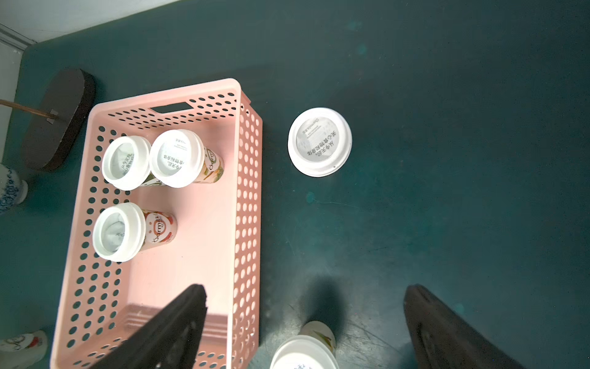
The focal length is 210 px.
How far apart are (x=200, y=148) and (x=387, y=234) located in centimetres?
26.5

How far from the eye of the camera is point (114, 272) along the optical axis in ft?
1.069

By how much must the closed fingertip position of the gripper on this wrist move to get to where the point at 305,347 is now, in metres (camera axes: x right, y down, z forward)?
(0.005, 0.099, 0.104)

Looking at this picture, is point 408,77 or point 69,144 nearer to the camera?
point 408,77

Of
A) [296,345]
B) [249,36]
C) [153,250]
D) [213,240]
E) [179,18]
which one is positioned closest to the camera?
[296,345]

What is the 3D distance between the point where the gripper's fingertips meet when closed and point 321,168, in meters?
0.148

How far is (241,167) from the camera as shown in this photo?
0.839ft

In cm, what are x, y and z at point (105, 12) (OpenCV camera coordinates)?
(-43.9, -35.5, 46.6)

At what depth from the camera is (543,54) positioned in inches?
10.07

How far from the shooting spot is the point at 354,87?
309mm

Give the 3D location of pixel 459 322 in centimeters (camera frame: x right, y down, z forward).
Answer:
(5.5, 4.5, 7.1)

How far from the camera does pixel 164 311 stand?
0.074 metres

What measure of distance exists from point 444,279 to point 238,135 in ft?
0.954

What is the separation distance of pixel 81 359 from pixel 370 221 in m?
0.415

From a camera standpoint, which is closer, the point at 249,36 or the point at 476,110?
the point at 476,110

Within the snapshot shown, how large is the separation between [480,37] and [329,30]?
208 millimetres

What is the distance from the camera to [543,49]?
0.257 m

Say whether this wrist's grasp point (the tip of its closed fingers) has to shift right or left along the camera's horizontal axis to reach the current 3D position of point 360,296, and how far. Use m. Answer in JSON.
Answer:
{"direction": "right", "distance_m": 0.077}

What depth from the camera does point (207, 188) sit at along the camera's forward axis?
0.341m

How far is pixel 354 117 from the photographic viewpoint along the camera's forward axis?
301mm

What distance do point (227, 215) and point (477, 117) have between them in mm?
366

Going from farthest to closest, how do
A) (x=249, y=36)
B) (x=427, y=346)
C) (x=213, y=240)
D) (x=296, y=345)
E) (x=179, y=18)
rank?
(x=179, y=18) → (x=249, y=36) → (x=213, y=240) → (x=296, y=345) → (x=427, y=346)

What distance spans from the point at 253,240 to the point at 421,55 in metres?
0.337

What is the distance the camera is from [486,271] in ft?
0.773

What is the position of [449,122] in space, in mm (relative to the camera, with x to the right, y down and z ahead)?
(196, -71, 270)

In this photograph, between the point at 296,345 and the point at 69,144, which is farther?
the point at 69,144

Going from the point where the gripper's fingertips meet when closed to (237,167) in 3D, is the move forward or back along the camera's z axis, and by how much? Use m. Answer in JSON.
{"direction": "forward", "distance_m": 0.143}
